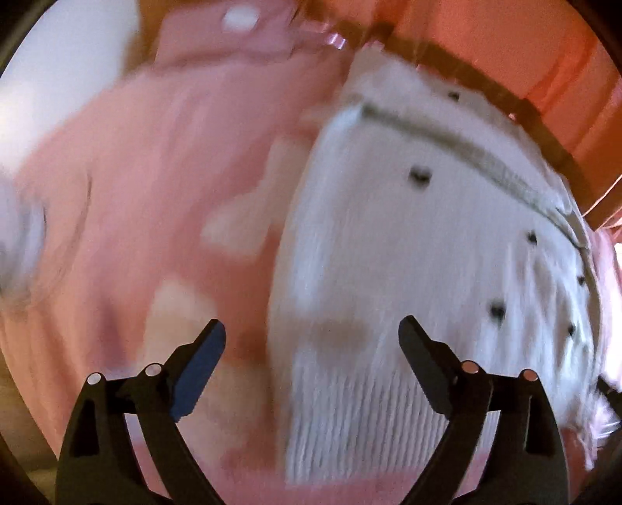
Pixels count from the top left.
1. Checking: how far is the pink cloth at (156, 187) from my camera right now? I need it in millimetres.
157 mm
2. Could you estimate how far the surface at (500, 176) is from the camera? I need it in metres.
0.207 m
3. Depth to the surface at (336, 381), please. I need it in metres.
0.115 m
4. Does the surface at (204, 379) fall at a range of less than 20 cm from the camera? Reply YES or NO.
YES
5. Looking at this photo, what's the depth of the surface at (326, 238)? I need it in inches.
6.0 in
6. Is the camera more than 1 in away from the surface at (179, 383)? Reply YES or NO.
YES
